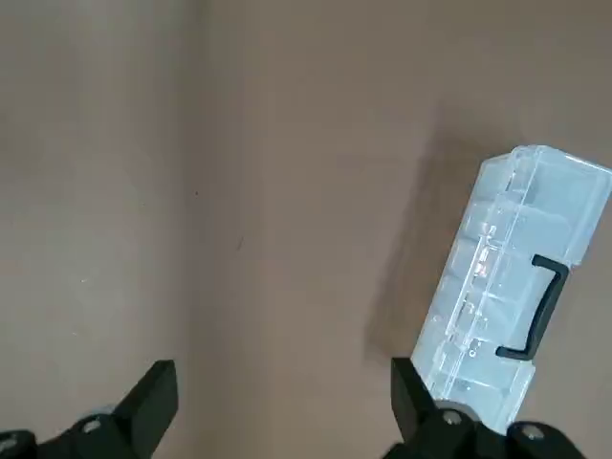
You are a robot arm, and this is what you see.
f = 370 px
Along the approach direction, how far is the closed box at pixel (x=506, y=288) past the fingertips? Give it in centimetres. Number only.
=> 31.4
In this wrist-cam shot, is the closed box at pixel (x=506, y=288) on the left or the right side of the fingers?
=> right
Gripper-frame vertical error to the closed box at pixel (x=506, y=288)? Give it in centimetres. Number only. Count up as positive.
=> -5.6
